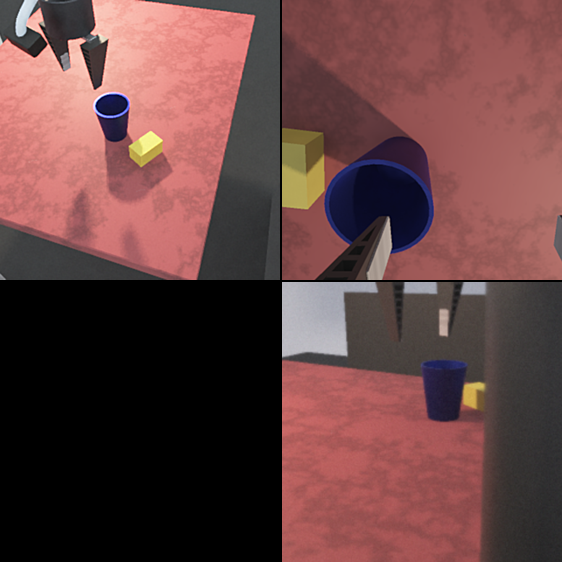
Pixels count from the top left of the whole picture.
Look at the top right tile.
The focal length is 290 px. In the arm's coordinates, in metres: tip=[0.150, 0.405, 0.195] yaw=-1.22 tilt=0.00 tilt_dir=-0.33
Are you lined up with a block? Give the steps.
Block: at (292, 168)
Spot straight below the gripper: (463, 146)
Gap right in the image ≈ -0.136 m
Gap up in the image ≈ -0.007 m
Image right, in the arm's axes = (cos(yaw), sin(yaw)) = (cos(-1.22), sin(-1.22)) = (0.344, -0.939)
Image up, in the arm's axes = (-sin(yaw), cos(yaw)) = (0.939, 0.344)
Move = gap right * image right + gap up * image up = -0.136 * (0.344, -0.939) + (-0.007) * (0.939, 0.344) = (-0.053, 0.125) m
New position = tip + move = (0.150, 0.405) + (-0.053, 0.125) = (0.097, 0.530) m
Distance to move = sqrt((-0.053)^2 + 0.125^2) = 0.136 m
Lined up (within 0.02 m)? 0.136 >= 0.02, so no
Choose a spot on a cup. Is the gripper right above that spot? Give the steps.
Cup: at (383, 194)
Spot straight below the gripper: (463, 146)
Gap right in the image ≈ -0.069 m
Gap up in the image ≈ -0.035 m
Image right, in the arm's axes = (cos(yaw), sin(yaw)) = (cos(-1.22), sin(-1.22)) = (0.344, -0.939)
Image up, in the arm's axes = (-sin(yaw), cos(yaw)) = (0.939, 0.344)
Move = gap right * image right + gap up * image up = -0.069 * (0.344, -0.939) + (-0.035) * (0.939, 0.344) = (-0.057, 0.053) m
New position = tip + move = (0.150, 0.405) + (-0.057, 0.053) = (0.093, 0.458) m
Distance to move = sqrt((-0.057)^2 + 0.053^2) = 0.078 m
Lined up (within 0.02 m)? 0.078 >= 0.02, so no
